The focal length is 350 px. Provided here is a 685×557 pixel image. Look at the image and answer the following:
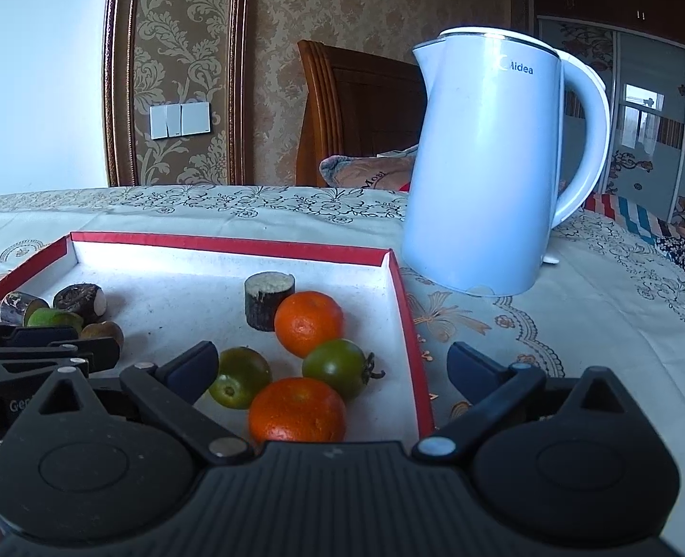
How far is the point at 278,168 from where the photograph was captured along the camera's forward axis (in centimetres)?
114.5

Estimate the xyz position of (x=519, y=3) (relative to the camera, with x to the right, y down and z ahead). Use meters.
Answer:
(1.427, -2.132, 1.921)

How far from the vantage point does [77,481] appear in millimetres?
38

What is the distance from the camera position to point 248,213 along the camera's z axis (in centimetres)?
43.6

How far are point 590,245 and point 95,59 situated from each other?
108.7 cm

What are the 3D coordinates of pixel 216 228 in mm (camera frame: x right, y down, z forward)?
(-145, -56, 389)

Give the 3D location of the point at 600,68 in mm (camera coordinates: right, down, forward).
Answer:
(2351, -1826, 2150)

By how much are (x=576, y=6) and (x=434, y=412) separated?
147.95 inches

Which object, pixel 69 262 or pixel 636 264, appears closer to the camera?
pixel 69 262

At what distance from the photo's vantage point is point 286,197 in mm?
504

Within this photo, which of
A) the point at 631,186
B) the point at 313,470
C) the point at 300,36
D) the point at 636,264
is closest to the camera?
the point at 313,470

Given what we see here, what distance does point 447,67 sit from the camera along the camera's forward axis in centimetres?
25.4

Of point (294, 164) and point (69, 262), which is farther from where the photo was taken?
point (294, 164)

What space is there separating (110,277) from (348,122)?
1.02 meters

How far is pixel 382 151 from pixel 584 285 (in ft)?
3.50

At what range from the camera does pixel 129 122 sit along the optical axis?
71.1 centimetres

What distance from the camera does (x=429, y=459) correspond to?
0.183 feet

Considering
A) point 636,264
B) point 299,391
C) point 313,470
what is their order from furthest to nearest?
point 636,264 > point 299,391 > point 313,470

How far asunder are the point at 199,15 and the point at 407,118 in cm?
91.0

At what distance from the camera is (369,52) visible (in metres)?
1.22

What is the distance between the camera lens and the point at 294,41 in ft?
3.24

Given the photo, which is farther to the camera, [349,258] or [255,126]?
[255,126]

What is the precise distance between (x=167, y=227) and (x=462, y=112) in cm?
34.1
